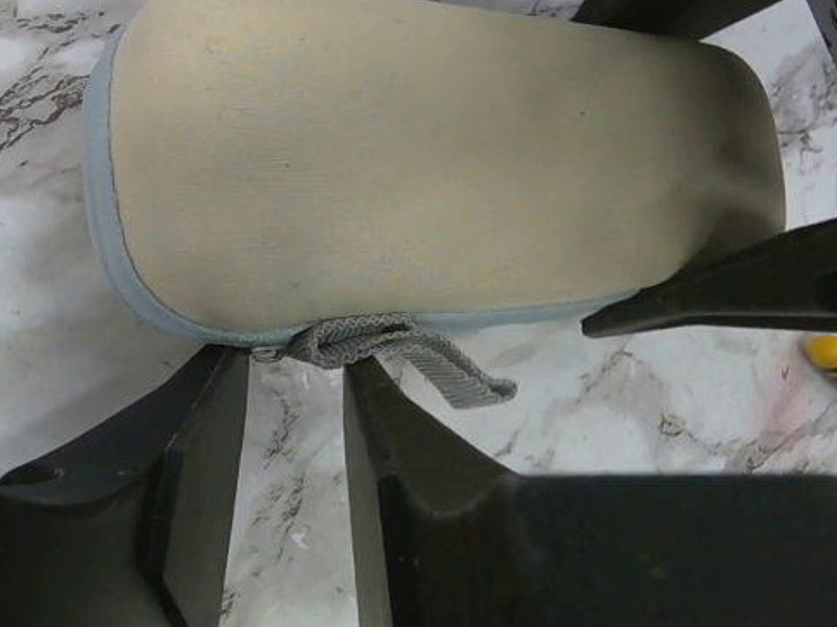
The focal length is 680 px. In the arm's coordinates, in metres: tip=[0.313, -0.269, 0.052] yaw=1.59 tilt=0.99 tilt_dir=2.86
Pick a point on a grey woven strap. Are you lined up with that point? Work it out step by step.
Grey woven strap: at (335, 343)
Where the gripper would land if lowered vertically: (289, 360)
Offset right in the image ~ 0.001 m
Offset up in the image ~ 0.005 m
Image right, in the arm's axes = (cos(yaw), sin(yaw)) = (cos(1.59), sin(1.59)) = (-0.019, 1.000)
Image up, in the arm's axes = (-sin(yaw), cos(yaw)) = (-1.000, -0.019)
Move = offset right * image right + offset up * image up = 0.001 * (-0.019, 1.000) + 0.005 * (-1.000, -0.019) = (-0.005, 0.001) m
Goal = tip + move = (0.313, -0.269) + (-0.005, 0.001) = (0.308, -0.268) m
Length of the move = sqrt((-0.005)**2 + 0.001**2) = 0.005 m
Lined up (within 0.02 m)? 0.005 < 0.02, so yes
